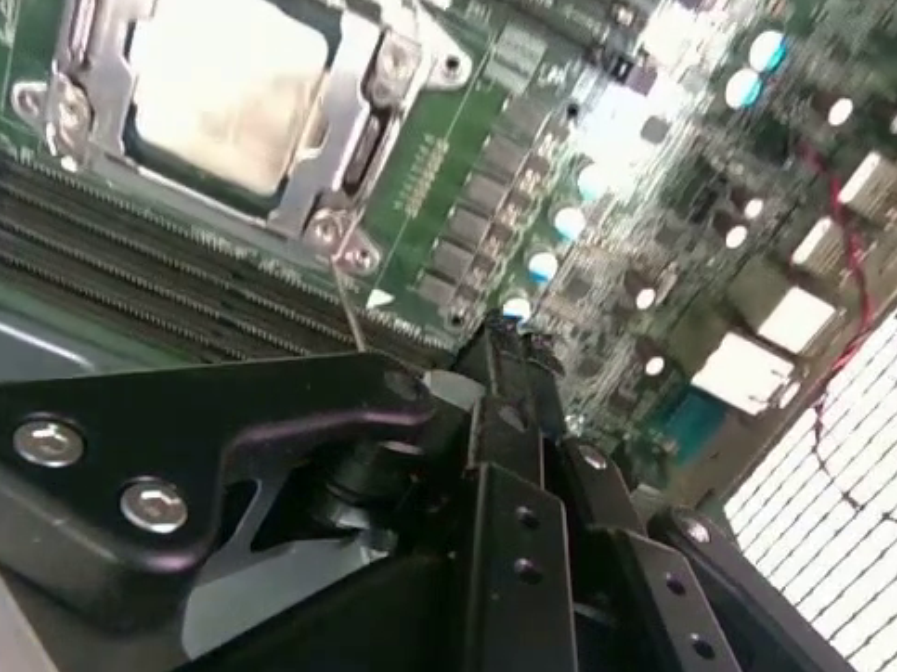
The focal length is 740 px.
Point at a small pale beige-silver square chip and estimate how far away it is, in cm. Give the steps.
Position in the image: (229, 82)
Edge pixels: (135, 45), (302, 116)
Span in pixels = sqrt((302 - 135)**2 + (116 - 45)**2) = 181 px
Real span ~ 4.2 cm
Distance from the camera = focal length * real span / span in pixels = 740 * 4.2 / 181 = 17.2 cm
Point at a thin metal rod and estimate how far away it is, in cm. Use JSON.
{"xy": [346, 297], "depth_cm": 21.5}
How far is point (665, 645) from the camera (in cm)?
8.0
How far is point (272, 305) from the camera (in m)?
0.215
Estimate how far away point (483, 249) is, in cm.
20.6
